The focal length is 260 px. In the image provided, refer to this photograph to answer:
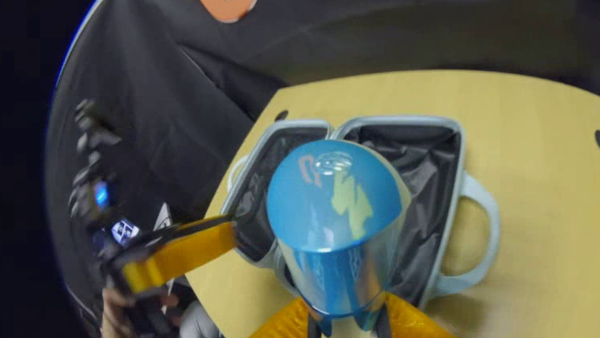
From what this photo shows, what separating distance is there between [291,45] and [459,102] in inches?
17.22

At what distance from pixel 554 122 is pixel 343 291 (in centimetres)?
48.6

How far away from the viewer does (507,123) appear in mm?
342

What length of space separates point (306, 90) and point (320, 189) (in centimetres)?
75.9

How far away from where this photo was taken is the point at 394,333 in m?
0.08

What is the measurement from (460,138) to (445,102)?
0.518 feet

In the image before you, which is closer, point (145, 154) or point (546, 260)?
point (546, 260)

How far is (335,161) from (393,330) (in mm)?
85

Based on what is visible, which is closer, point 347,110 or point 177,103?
point 347,110

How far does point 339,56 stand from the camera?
24.99 inches

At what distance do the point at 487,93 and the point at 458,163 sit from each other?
0.769ft

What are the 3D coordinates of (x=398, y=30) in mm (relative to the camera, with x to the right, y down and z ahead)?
(222, -399, 536)

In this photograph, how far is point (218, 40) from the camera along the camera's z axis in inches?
23.59

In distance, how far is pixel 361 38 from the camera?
0.58m

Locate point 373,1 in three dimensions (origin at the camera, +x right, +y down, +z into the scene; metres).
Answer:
(0.145, -0.449, 0.478)

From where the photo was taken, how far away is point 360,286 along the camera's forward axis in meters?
0.07

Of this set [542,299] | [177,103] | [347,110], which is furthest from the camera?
[177,103]

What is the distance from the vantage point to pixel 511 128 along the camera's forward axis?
0.33 meters

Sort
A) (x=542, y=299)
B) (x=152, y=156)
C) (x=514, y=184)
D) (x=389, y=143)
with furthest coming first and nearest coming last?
1. (x=152, y=156)
2. (x=389, y=143)
3. (x=514, y=184)
4. (x=542, y=299)

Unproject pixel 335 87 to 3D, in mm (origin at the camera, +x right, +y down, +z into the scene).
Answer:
(91, -255, 684)

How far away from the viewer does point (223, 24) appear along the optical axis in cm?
55.4

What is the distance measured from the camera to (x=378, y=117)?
43.5 cm

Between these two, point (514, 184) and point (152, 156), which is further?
point (152, 156)
